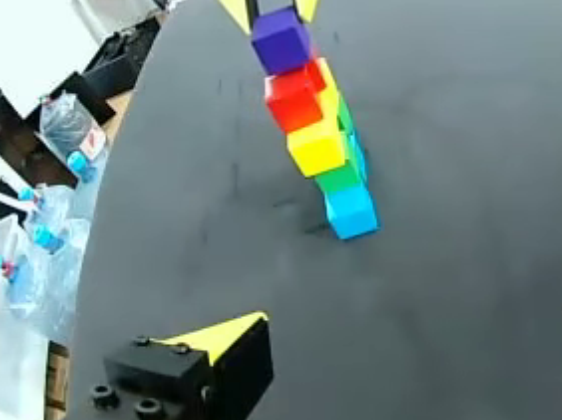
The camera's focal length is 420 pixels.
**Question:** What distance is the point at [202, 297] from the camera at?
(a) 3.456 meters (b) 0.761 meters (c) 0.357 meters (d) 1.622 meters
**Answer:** (c) 0.357 meters

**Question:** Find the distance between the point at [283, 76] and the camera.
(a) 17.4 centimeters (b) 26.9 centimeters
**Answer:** (b) 26.9 centimeters

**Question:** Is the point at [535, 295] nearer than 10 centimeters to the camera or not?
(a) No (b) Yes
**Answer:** (a) No

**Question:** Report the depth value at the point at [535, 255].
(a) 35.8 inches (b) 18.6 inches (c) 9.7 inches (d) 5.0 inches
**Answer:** (c) 9.7 inches

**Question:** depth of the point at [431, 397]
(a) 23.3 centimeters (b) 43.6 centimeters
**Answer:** (a) 23.3 centimeters

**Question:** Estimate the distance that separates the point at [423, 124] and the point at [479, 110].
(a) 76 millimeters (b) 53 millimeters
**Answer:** (b) 53 millimeters

